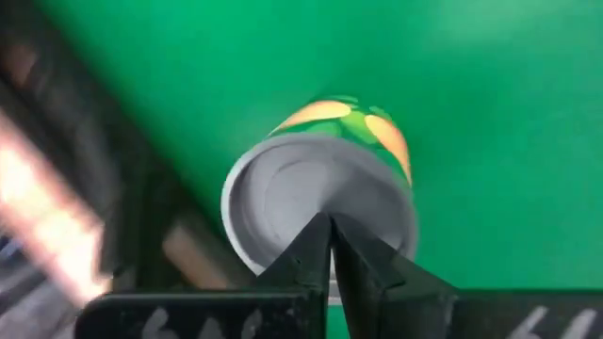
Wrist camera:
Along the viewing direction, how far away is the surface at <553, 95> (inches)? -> about 4.2in
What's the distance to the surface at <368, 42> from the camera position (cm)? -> about 11.5cm
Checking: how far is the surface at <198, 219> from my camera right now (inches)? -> about 6.9in
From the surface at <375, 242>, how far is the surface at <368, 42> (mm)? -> about 76mm
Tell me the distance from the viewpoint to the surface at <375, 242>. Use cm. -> about 8.0cm
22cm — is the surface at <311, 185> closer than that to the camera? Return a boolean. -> true
